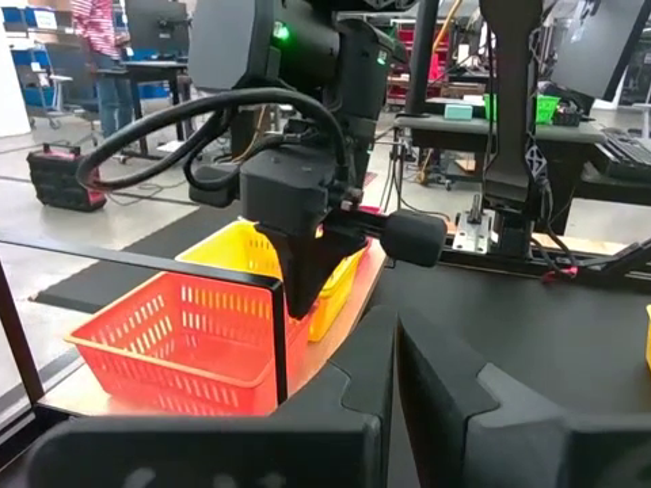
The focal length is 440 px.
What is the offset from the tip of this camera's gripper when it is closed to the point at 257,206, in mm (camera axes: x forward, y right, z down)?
(146, -56, -41)

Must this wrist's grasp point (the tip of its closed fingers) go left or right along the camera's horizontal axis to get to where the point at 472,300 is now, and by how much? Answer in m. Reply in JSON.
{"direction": "right", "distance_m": 0.172}

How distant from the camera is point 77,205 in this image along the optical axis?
339.2cm

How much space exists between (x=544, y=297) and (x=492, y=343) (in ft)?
0.46

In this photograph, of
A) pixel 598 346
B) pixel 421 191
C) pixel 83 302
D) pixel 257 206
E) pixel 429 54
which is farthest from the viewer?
pixel 421 191

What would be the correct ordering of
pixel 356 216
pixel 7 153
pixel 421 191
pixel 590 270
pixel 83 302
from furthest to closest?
pixel 7 153 → pixel 421 191 → pixel 83 302 → pixel 590 270 → pixel 356 216

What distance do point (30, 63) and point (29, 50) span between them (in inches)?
4.84

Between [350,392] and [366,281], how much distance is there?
46.4 centimetres

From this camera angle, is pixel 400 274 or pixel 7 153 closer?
pixel 400 274

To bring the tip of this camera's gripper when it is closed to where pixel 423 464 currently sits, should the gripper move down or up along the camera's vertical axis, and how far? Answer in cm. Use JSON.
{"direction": "down", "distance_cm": 2.0}

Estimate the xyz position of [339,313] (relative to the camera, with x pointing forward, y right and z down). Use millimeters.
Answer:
(459, 16, 73)

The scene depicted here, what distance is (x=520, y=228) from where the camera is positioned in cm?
61.5

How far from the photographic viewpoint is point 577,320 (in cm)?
50.5

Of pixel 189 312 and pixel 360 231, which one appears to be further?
pixel 189 312

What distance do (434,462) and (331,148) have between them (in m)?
0.23

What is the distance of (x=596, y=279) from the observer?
59.0 cm

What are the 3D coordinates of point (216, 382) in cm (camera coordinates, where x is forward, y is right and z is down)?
(29.2, -7.1, 9.1)

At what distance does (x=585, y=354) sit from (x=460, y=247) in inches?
9.93

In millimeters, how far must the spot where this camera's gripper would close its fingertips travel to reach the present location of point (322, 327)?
316

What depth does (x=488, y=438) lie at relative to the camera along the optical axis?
50 mm

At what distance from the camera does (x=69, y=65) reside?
461.6 cm

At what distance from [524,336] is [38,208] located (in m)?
3.79

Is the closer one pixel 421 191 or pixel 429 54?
pixel 429 54

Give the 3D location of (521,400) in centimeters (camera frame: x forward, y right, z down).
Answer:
(5.9, 2.7, 2.2)

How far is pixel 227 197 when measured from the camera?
323 mm

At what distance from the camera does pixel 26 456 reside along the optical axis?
0.35 m

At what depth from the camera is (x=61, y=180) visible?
3353mm
